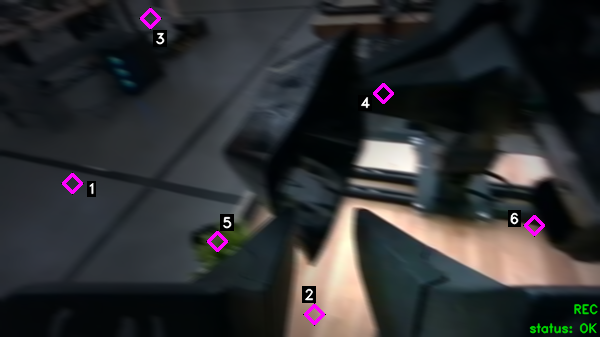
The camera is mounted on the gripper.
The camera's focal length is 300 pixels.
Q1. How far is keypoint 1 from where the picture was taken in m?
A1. ~2.38 m

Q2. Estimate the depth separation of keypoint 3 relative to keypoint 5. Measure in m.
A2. ~3.71 m

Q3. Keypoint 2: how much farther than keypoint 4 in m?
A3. ~0.32 m

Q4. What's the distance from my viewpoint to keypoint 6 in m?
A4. ~0.52 m

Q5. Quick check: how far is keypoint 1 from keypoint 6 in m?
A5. ~2.90 m

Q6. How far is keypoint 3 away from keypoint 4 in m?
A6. ~4.95 m

